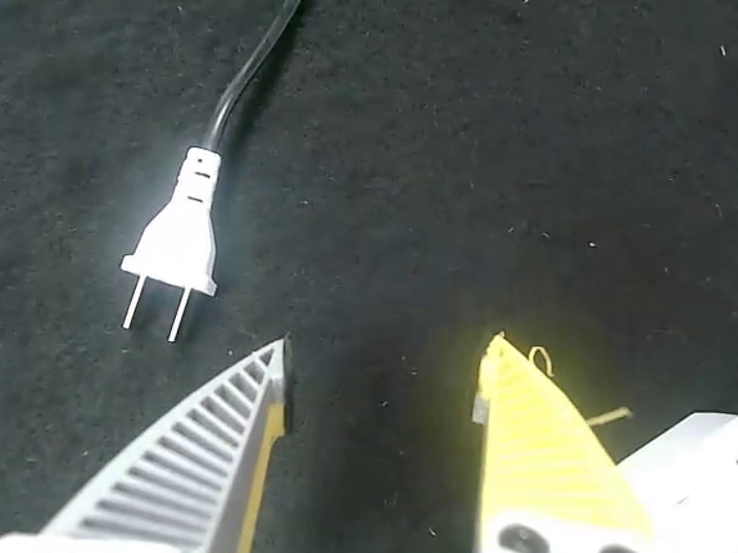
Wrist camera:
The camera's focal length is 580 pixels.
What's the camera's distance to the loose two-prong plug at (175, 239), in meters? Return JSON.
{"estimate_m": 0.152}
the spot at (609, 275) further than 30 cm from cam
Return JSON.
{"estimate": false}
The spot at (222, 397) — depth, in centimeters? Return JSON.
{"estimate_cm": 10.5}
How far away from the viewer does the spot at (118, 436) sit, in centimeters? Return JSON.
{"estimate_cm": 15.3}
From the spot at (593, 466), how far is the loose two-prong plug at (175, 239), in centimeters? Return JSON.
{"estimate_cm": 11.2}
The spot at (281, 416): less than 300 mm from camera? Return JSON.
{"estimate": true}
